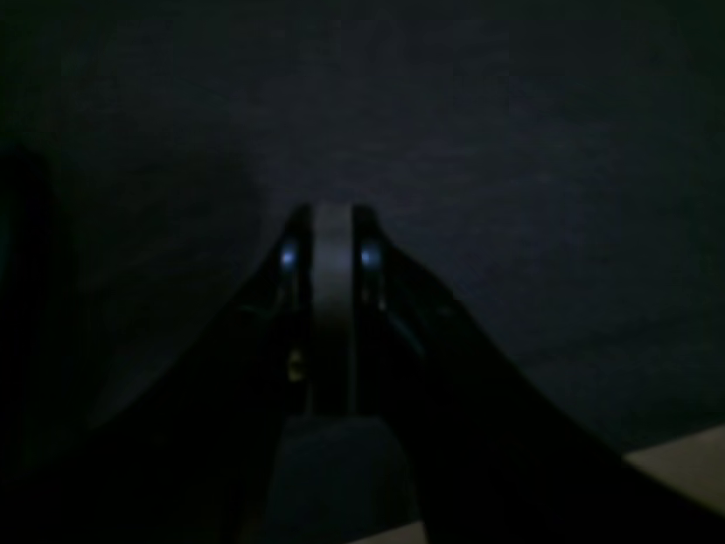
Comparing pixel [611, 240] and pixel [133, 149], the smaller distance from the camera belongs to pixel [133, 149].
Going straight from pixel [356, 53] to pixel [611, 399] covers 0.160 m.
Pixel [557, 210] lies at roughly 0.170 m from the camera.
